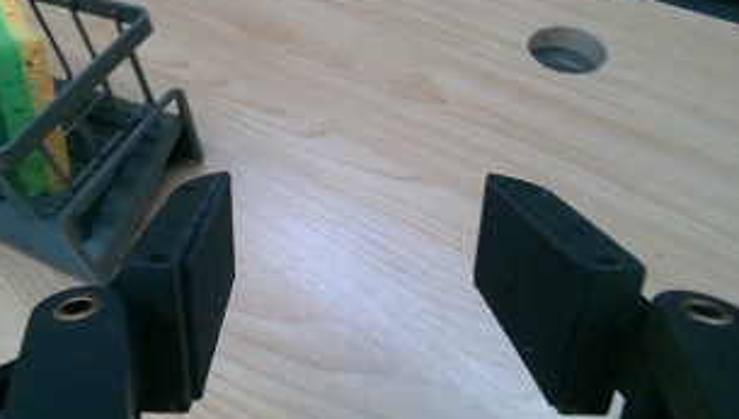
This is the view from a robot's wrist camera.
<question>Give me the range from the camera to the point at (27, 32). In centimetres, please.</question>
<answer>19.2 cm</answer>
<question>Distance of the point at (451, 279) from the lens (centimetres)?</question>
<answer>26.4 cm</answer>
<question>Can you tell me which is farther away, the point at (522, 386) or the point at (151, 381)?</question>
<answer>the point at (522, 386)</answer>
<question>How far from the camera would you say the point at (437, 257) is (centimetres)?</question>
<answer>27.1 cm</answer>
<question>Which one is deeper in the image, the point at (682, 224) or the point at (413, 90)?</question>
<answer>the point at (413, 90)</answer>
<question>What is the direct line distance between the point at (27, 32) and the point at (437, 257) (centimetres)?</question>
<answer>20.8 cm</answer>
